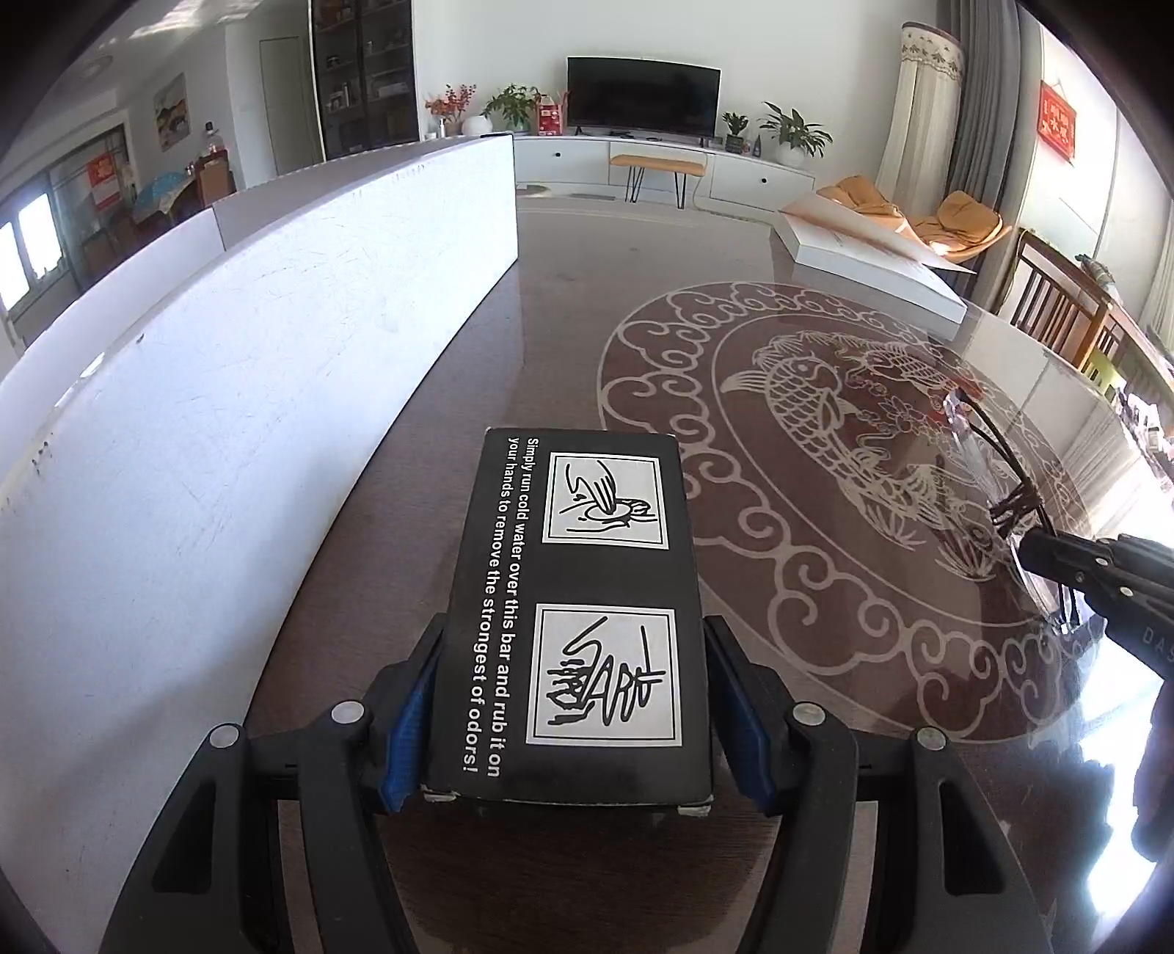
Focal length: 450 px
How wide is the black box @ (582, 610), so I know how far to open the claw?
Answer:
About 5.6 cm
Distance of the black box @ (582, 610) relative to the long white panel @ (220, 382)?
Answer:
About 10.7 cm
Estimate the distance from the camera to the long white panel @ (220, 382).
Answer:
About 8.5 cm
